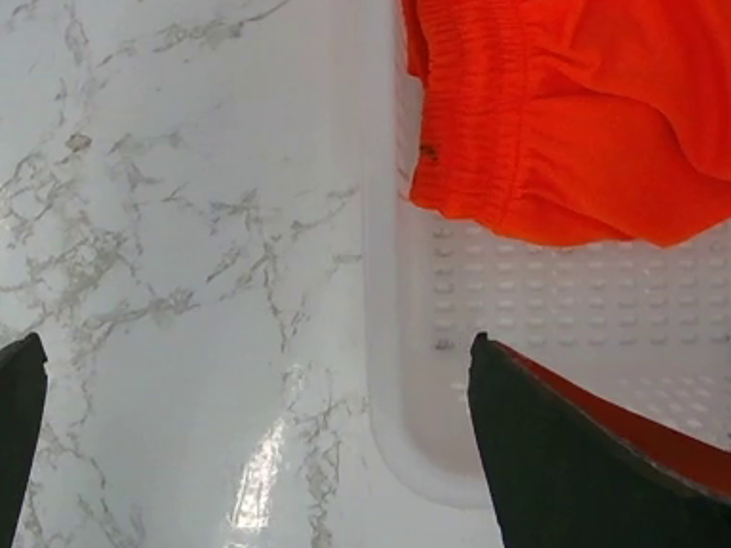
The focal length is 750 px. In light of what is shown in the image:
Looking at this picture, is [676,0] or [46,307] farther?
[46,307]

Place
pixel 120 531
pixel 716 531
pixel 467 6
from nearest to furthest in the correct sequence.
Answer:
pixel 716 531 → pixel 467 6 → pixel 120 531

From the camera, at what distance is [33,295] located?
366 millimetres

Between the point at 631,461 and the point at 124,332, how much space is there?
322 millimetres

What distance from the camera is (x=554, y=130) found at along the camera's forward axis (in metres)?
0.34

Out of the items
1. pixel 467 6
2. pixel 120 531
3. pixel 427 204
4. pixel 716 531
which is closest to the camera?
pixel 716 531

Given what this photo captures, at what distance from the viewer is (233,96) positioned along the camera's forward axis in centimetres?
37.7

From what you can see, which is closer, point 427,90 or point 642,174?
point 427,90

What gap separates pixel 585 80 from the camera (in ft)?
1.07

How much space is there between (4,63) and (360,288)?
8.59 inches

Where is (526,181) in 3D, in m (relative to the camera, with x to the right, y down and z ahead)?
(0.071, -0.042, 0.345)

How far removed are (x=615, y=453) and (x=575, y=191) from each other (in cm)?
26.8

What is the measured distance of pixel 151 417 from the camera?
1.236ft

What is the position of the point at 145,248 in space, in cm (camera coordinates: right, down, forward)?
(-11.4, -1.3, 37.4)

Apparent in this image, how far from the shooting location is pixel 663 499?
0.272 ft

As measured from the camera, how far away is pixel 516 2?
12.79 inches

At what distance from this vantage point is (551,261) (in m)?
0.40

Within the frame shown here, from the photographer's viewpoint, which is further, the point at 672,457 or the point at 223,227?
the point at 223,227

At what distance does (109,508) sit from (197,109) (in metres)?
0.21

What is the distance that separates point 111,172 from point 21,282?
0.242 feet

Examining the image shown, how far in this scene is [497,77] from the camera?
0.33 m

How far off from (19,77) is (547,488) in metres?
0.35

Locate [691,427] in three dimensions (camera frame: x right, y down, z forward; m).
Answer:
(0.146, 0.069, 0.358)
